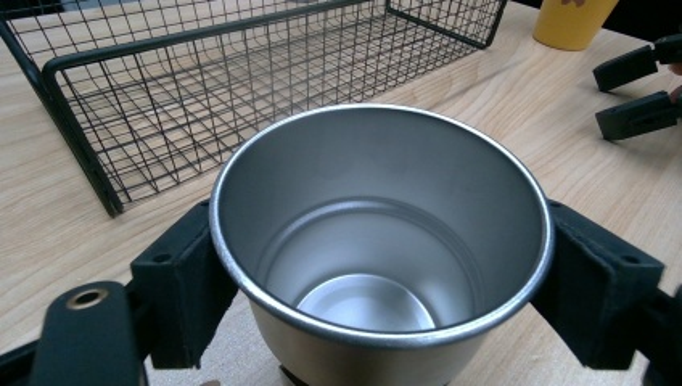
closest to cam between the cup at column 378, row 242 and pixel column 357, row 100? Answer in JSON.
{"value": "cup at column 378, row 242"}
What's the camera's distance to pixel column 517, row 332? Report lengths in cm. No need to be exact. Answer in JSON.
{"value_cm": 15}
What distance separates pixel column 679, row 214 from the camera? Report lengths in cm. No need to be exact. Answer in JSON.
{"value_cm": 21}
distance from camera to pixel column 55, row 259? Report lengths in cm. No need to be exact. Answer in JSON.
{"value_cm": 16}
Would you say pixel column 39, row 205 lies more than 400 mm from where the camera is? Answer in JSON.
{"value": false}
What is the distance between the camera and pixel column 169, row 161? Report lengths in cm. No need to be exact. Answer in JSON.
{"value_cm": 21}
